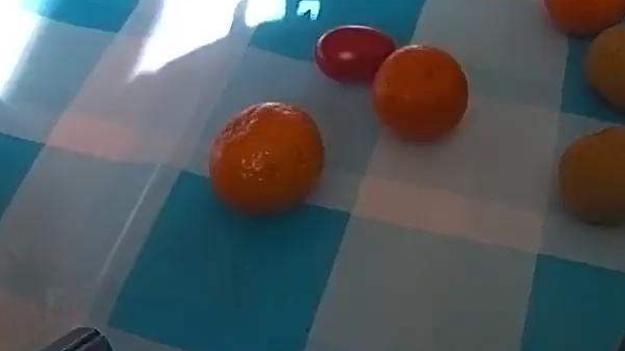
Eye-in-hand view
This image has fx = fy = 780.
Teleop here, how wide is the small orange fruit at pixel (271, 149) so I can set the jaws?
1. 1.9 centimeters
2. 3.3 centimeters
2
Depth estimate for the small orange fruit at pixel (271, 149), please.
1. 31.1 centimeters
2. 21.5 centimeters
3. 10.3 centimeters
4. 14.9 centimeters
2
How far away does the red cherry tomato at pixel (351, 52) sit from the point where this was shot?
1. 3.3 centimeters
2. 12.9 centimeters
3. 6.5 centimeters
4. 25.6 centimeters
4
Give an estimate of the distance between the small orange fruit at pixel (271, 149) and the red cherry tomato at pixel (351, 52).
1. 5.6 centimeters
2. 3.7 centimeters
1
